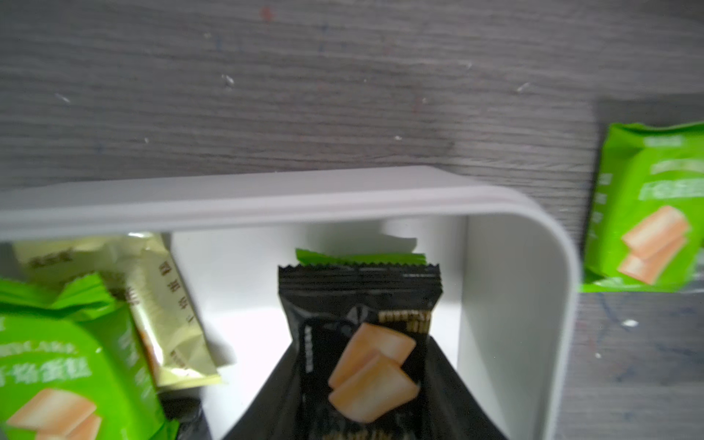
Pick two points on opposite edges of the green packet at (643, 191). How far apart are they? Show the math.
Actual span ≈ 6.7 cm
Endpoints: (643, 125), (643, 290)
Span in the image = 290 - 125 = 165 px
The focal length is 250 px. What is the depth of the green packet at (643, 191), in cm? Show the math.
Distance = focal length × actual span / span in the image = 250 × 6.7 / 165 = 10.2 cm
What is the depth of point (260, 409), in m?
0.062
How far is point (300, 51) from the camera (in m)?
0.091
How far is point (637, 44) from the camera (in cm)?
9.7
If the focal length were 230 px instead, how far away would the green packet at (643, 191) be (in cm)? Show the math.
Distance = focal length × actual span / span in the image = 230 × 6.7 / 165 = 9.3 cm
